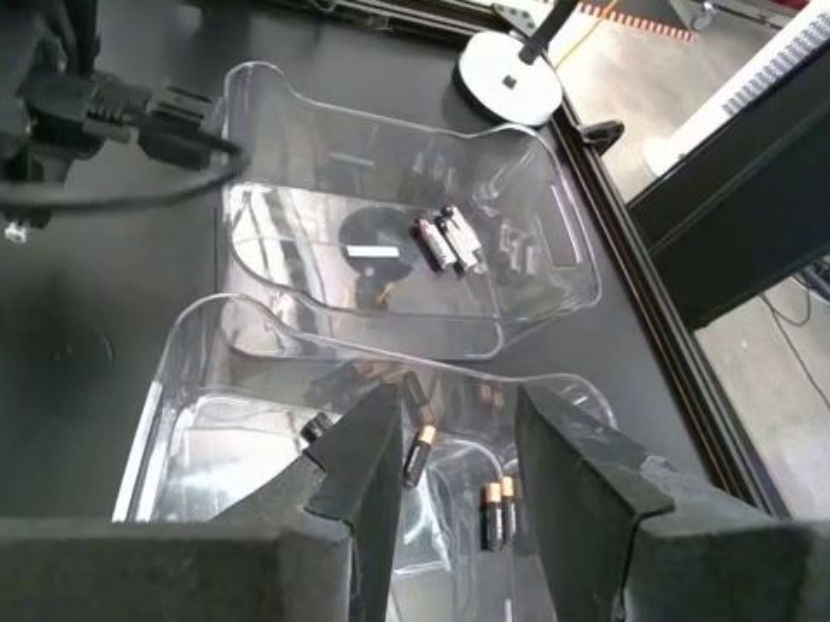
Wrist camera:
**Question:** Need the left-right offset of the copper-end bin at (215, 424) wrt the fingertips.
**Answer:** left: 127 mm

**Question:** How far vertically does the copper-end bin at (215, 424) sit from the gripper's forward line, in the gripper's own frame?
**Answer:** down: 127 mm

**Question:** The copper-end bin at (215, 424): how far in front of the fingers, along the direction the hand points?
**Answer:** around 198 mm

